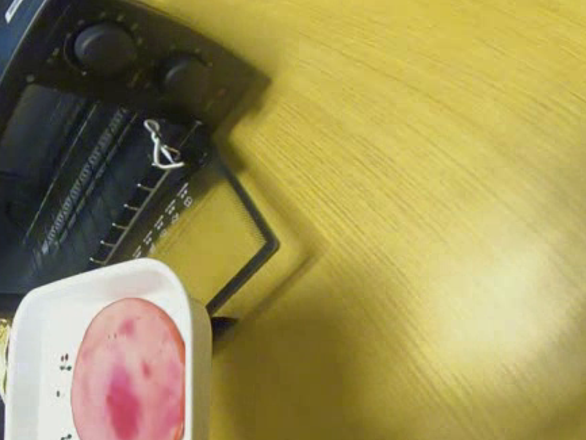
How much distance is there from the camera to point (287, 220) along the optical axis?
326 millimetres

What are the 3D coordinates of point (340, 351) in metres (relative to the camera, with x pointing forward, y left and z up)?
(0.270, -0.033, -0.095)

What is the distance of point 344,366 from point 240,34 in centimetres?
37.9

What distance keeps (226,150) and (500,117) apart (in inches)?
9.60

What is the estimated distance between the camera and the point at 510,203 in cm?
22.4

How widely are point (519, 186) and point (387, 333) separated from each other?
0.419ft

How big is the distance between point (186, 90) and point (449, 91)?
0.175m

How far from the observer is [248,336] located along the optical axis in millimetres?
324

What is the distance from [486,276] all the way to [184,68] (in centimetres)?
23.1

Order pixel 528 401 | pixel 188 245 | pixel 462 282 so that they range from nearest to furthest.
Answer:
pixel 528 401
pixel 462 282
pixel 188 245

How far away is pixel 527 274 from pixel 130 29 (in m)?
0.270

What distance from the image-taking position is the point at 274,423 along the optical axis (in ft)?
0.927

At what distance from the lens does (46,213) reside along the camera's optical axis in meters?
0.379

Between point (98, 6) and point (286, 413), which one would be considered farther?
point (286, 413)

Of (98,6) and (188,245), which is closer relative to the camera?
(98,6)

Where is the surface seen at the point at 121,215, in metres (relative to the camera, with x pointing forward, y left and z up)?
(0.355, 0.146, 0.007)

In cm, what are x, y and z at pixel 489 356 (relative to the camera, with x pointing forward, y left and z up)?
(20.5, -10.8, -7.6)

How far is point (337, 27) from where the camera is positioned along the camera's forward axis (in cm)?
33.8

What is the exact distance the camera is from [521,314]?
0.660 feet

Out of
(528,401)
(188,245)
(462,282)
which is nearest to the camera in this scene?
(528,401)

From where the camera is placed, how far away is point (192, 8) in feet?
1.673

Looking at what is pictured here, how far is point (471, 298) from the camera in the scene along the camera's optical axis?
22.4cm
